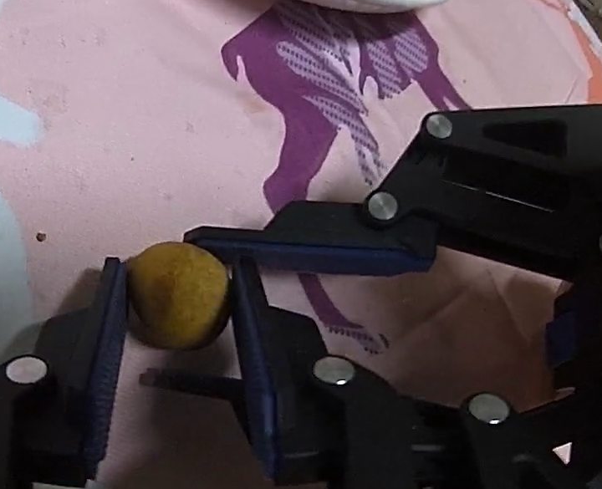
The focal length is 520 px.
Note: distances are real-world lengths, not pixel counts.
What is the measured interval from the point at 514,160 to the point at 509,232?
0.061 ft

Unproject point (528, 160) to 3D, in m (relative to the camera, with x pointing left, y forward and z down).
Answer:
(-0.060, 0.124, -0.019)

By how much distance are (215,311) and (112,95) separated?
74mm

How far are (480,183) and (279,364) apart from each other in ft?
0.248

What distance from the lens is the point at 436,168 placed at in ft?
0.429

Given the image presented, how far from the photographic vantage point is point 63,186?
125 mm

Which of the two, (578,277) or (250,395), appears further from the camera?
(578,277)

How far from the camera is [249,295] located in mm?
110

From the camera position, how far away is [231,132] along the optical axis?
16.2cm

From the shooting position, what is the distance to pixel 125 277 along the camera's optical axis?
11.8 centimetres

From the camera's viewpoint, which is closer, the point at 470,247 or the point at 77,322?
the point at 77,322

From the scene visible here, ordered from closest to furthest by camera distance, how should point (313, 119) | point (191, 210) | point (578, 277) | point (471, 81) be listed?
point (578, 277), point (191, 210), point (313, 119), point (471, 81)

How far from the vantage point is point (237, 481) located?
12.7cm

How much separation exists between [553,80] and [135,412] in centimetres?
34.6

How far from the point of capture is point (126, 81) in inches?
5.68

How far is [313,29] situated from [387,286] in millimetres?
108

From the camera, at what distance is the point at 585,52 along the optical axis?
40.5 cm

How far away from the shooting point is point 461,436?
0.079m

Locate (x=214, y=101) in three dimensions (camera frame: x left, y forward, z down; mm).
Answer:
(28, 161, -46)

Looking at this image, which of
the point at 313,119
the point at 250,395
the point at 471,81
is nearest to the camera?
the point at 250,395

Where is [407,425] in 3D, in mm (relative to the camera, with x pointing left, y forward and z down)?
(-18, 77, 29)

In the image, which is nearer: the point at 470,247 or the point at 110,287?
the point at 110,287

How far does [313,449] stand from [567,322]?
0.338 ft
